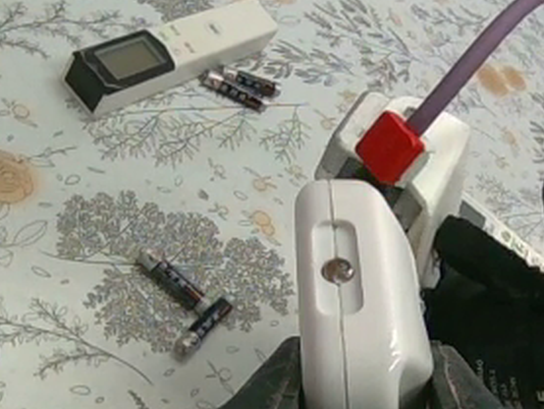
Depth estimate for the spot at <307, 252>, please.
12.4 centimeters
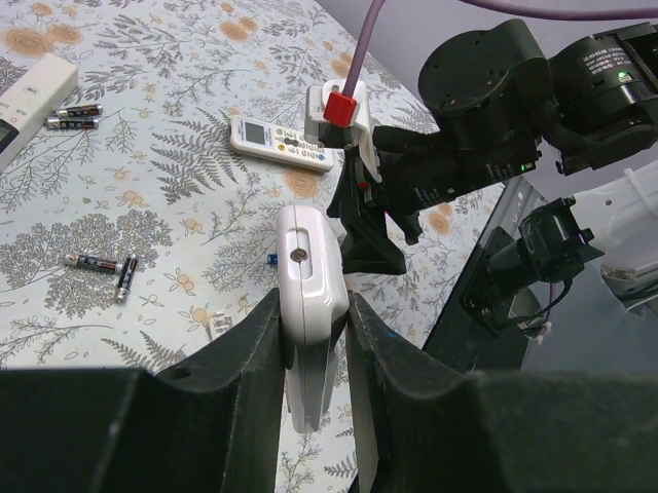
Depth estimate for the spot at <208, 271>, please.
37.7 centimeters
